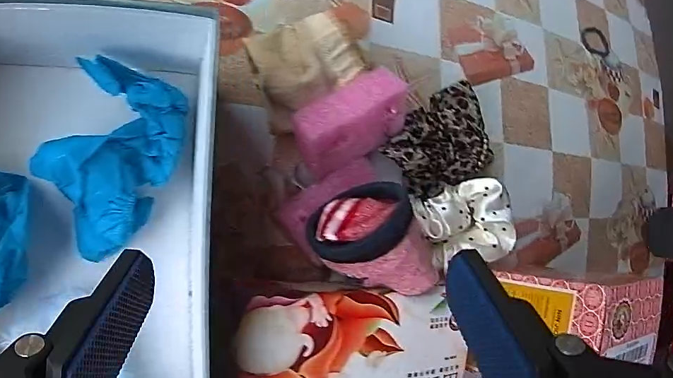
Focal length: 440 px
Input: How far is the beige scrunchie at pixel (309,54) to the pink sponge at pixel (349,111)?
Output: roughly 4.2 centimeters
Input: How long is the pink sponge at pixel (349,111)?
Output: roughly 7.4 centimeters
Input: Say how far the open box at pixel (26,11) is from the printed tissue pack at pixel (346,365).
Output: roughly 24.6 centimeters
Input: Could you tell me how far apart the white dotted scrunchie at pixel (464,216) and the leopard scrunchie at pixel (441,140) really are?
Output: roughly 6.6 centimeters
